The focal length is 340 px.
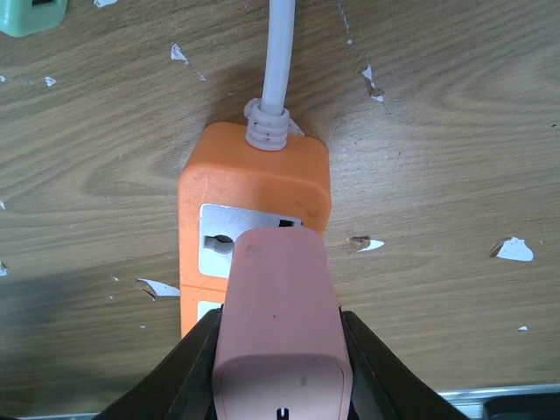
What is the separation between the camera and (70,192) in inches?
5.92

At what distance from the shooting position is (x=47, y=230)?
0.545ft

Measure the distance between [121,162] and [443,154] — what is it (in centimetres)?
12.6

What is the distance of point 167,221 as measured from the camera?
15.6 cm

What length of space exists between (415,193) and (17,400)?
36.2 cm

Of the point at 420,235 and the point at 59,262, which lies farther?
the point at 59,262

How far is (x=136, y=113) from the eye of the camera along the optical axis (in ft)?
0.41

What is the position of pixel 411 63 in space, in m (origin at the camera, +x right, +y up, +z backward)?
(0.041, 0.047, -0.108)

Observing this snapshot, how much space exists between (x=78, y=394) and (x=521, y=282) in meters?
0.32

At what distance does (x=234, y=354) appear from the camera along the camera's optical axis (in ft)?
0.22

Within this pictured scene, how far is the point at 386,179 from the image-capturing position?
134mm

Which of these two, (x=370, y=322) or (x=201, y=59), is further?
(x=370, y=322)

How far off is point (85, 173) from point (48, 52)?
4.8 cm

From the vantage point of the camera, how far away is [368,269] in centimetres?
16.4

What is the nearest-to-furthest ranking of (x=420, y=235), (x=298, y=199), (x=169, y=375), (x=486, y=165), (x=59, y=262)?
(x=169, y=375) < (x=298, y=199) < (x=486, y=165) < (x=420, y=235) < (x=59, y=262)

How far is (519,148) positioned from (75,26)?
0.16m

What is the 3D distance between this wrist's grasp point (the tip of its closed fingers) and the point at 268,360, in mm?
28

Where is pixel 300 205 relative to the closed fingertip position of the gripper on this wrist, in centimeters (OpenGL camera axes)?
(0.5, 3.5, -1.1)

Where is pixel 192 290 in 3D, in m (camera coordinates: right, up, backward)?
(-0.035, -0.031, -0.134)

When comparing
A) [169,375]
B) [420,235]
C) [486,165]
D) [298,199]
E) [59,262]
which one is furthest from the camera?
[59,262]

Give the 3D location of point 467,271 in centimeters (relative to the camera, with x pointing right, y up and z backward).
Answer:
(8.7, -2.8, -15.9)

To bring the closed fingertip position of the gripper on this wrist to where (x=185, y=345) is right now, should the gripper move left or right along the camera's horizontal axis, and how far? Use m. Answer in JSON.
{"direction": "left", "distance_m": 0.021}

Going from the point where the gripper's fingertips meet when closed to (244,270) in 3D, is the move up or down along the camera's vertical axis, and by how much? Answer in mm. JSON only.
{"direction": "up", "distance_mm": 18}

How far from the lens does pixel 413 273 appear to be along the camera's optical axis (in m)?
0.16

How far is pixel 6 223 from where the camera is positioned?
166 mm

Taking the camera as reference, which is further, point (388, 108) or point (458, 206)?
point (458, 206)
